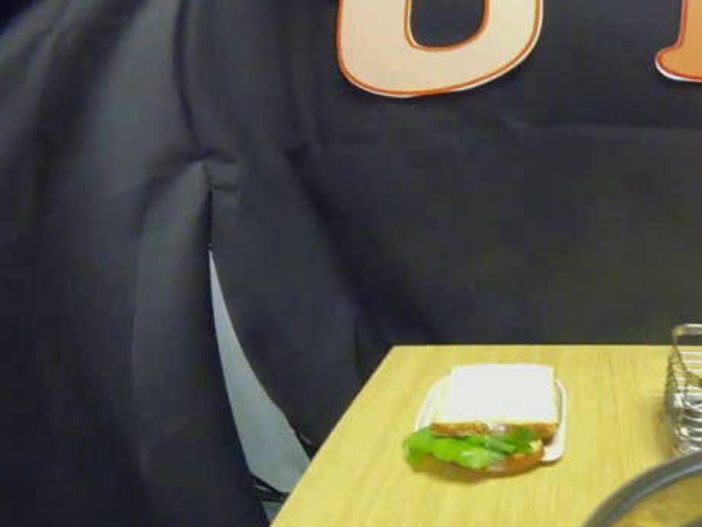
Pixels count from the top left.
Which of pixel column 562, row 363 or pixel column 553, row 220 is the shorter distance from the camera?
Pixel column 562, row 363.

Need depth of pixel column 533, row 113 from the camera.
56.6 cm.

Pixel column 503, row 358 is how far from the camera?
54.7 cm.

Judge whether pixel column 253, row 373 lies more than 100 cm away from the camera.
No.

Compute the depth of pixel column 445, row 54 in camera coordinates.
59.3 cm.

